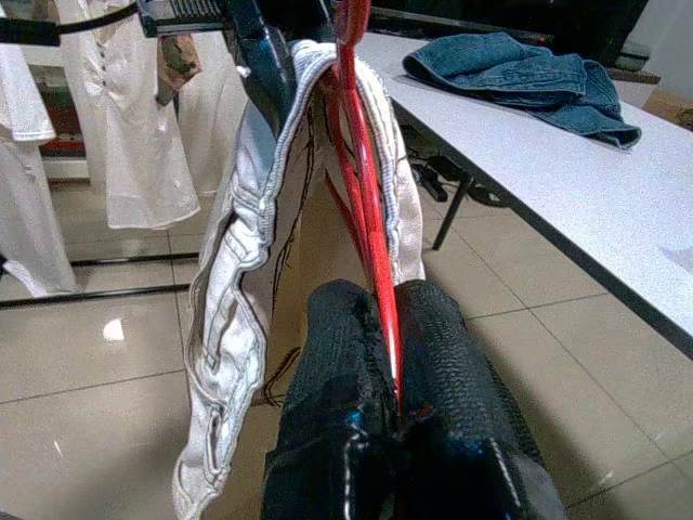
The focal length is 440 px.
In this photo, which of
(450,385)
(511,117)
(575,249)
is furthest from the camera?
(511,117)

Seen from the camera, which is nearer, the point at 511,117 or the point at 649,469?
the point at 511,117

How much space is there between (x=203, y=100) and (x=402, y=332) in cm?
103.6

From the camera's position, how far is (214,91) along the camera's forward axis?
0.971 m

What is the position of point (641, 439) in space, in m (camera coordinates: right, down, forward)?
(0.775, 0.466, 1.102)

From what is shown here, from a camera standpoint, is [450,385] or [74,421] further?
[74,421]

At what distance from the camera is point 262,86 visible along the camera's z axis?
153 millimetres

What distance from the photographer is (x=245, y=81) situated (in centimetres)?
16.3

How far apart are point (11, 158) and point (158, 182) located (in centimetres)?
30.5

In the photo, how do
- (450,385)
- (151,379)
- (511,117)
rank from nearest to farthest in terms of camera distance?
1. (450,385)
2. (511,117)
3. (151,379)

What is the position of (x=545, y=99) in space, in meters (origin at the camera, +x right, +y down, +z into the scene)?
(0.363, -0.288, 0.762)

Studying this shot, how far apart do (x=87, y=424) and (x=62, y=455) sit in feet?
0.231

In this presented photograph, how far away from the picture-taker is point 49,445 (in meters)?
0.871

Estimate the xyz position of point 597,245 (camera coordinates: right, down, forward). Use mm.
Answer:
(255, -14, 427)

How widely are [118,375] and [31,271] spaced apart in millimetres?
380

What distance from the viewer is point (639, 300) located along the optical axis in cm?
37.2

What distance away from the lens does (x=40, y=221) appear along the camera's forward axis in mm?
973

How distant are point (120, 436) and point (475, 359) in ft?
3.393

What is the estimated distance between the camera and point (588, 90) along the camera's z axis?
74.8 cm

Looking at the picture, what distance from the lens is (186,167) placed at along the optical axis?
3.416 feet

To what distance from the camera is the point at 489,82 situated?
30.70 inches

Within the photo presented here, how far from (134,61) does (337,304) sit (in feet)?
3.183

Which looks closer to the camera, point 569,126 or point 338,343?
point 338,343
